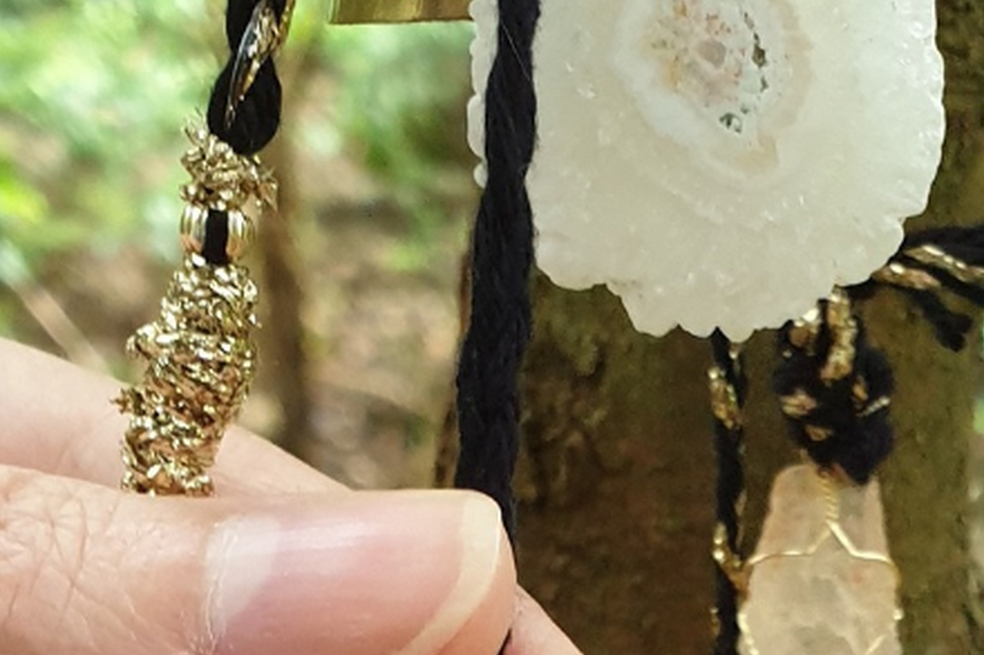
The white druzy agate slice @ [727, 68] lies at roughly 24.4 cm from the camera.
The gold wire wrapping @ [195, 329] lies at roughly 23.2 cm from the camera.
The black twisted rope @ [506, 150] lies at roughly 23.1 cm from the camera.
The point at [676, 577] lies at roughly 29.4 cm from the camera.
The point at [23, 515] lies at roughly 24.7 cm from the camera.
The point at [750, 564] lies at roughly 27.6 cm from the camera.
